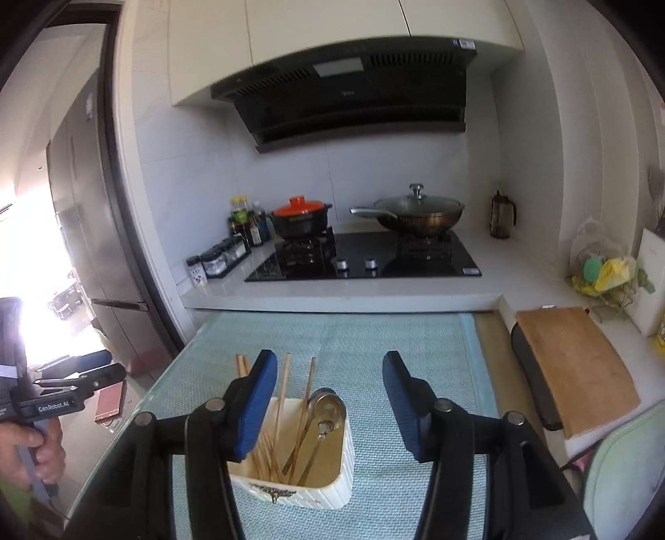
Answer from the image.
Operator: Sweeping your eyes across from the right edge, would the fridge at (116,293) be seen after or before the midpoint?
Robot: after
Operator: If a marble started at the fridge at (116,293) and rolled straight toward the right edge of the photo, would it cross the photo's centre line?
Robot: yes
